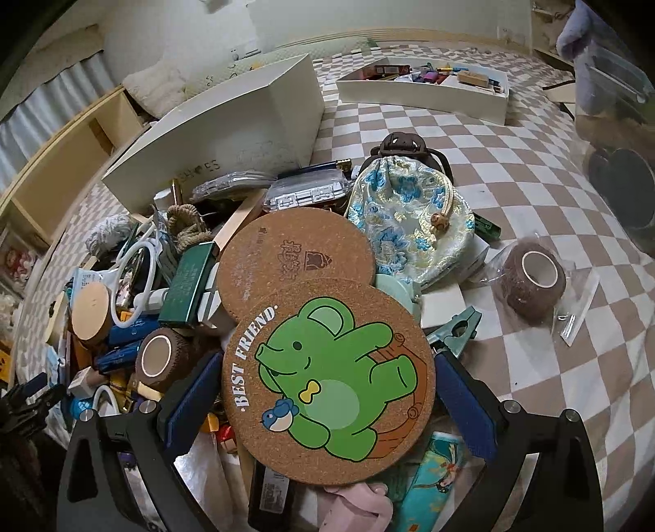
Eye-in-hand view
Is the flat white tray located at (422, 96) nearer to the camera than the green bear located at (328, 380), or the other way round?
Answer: The green bear.
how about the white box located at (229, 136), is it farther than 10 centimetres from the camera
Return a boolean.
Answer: True
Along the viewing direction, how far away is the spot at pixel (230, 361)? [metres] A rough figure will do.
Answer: 0.10 metres.
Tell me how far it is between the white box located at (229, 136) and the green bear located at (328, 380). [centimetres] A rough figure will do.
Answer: 24 centimetres.
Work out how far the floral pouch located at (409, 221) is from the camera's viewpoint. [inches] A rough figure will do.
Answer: 6 inches.
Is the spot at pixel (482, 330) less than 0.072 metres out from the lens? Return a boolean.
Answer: False
